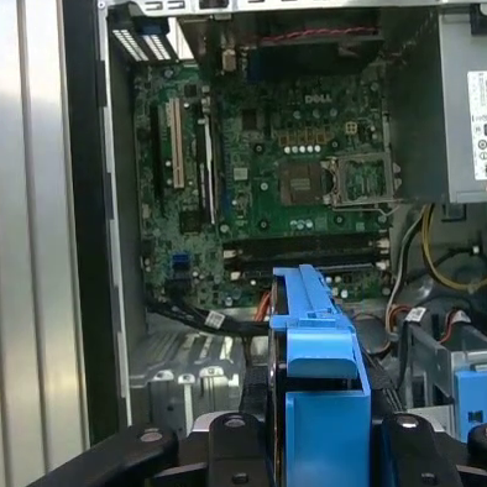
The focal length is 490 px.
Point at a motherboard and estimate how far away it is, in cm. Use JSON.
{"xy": [262, 176], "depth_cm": 48.5}
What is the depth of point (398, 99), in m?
0.46
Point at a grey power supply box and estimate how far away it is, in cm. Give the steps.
Pixel: (471, 109)
Edge pixels: (466, 12), (478, 202)
Apparent size = sqrt((478 - 466)**2 + (202 - 12)**2) = 190 px
True size ~ 13.7 cm
Depth = focal length * true size / apparent size = 490 * 13.7 / 190 = 35.3 cm
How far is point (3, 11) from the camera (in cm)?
49.5
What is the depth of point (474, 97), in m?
0.35
